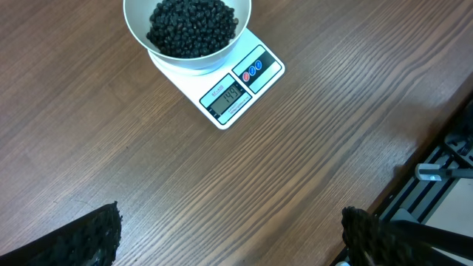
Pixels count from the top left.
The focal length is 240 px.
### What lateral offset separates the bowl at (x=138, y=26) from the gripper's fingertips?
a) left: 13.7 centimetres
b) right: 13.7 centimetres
a

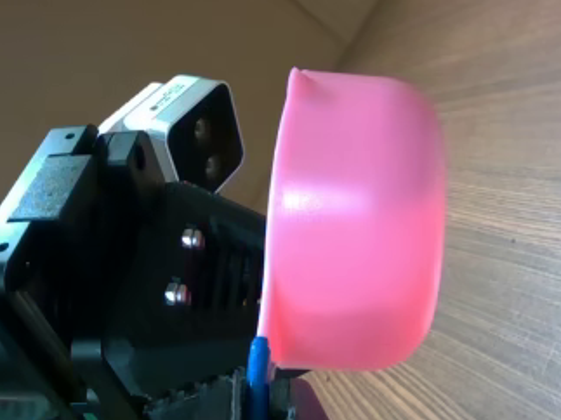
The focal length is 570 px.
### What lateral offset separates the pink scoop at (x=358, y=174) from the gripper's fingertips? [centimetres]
Right: 2.0 centimetres

